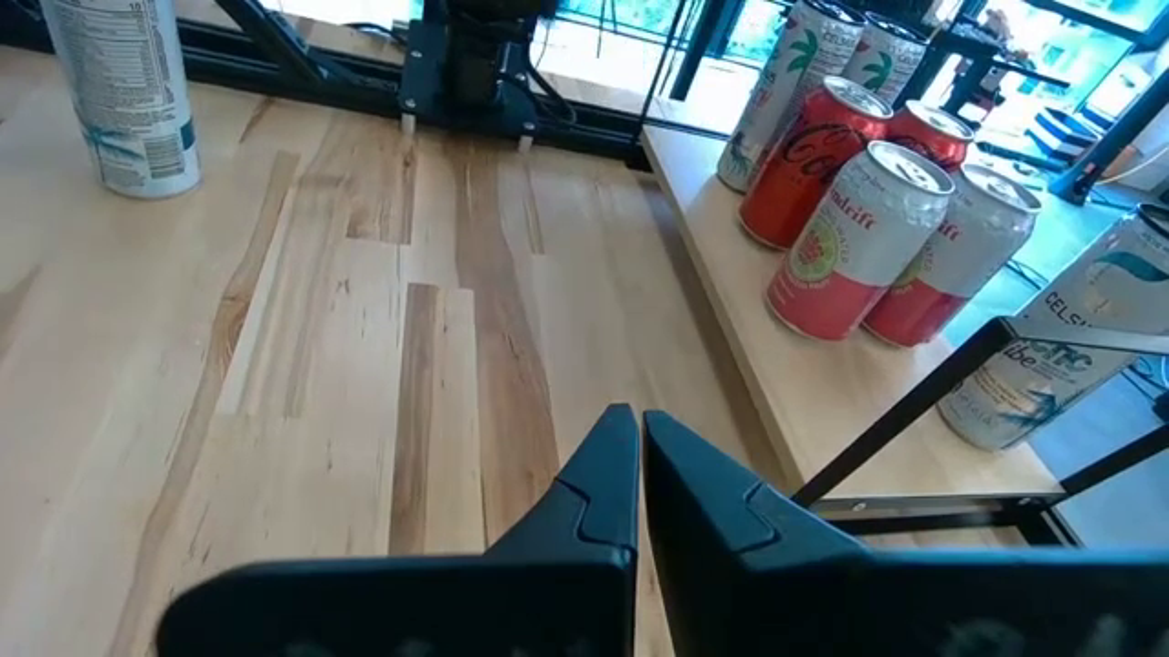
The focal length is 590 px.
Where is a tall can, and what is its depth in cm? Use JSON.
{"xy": [979, 236], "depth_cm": 36.0}
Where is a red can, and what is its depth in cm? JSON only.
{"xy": [846, 115], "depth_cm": 39.7}
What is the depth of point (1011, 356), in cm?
34.4
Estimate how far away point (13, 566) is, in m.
0.227
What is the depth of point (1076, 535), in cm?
38.6
